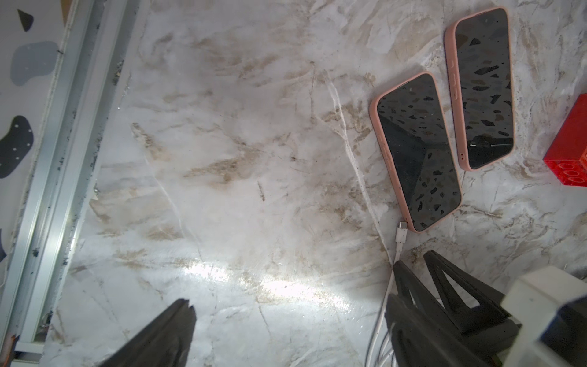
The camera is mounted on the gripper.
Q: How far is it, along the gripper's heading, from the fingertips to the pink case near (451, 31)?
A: 18.8 cm
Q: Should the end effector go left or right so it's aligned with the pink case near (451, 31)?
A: right
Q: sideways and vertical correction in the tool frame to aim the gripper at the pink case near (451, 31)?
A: right: 16.1 cm; up: 12.8 cm
